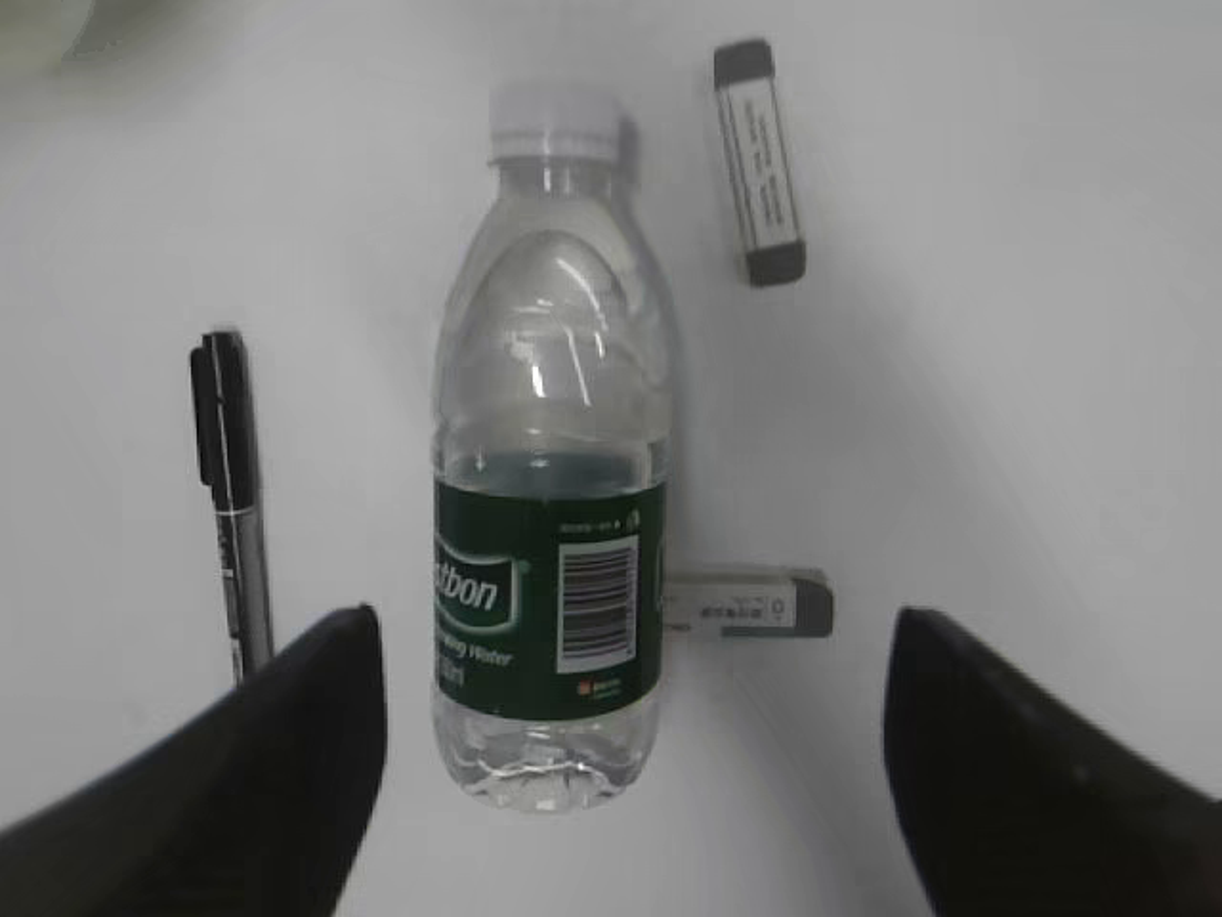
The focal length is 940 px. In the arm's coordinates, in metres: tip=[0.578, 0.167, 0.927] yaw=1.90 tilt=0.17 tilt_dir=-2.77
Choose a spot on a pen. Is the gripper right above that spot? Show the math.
Pen: at (218, 362)
Where the gripper would land: (627, 490)
Offset right in the image ≈ -0.110 m
Offset up in the image ≈ 0.024 m
Image right, in the arm's axes = (cos(yaw), sin(yaw)) = (cos(1.90), sin(1.90)) = (-0.323, 0.946)
Image up, in the arm's axes = (-sin(yaw), cos(yaw)) = (-0.946, -0.323)
Move = offset right × image right + offset up × image up = -0.110 × (-0.323, 0.946) + 0.024 × (-0.946, -0.323) = (0.013, -0.112) m
New position = tip + move = (0.578, 0.167) + (0.013, -0.112) = (0.591, 0.055) m
Length of the move = √(0.013² + (-0.112)²) = 0.113 m
Lined up (within 0.02 m)? 0.113 ≥ 0.02, so no
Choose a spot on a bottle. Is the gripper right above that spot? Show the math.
Bottle: at (554, 352)
Where the gripper would land: (627, 490)
Offset right in the image ≈ -0.017 m
Offset up in the image ≈ 0.032 m
Image right, in the arm's axes = (cos(yaw), sin(yaw)) = (cos(1.90), sin(1.90)) = (-0.323, 0.946)
Image up, in the arm's axes = (-sin(yaw), cos(yaw)) = (-0.946, -0.323)
Move = offset right × image right + offset up × image up = -0.017 × (-0.323, 0.946) + 0.032 × (-0.946, -0.323) = (-0.025, -0.026) m
New position = tip + move = (0.578, 0.167) + (-0.025, -0.026) = (0.553, 0.141) m
Length of the move = √((-0.025)² + (-0.026)²) = 0.036 m
Lined up (within 0.02 m)? 0.036 ≥ 0.02, so no
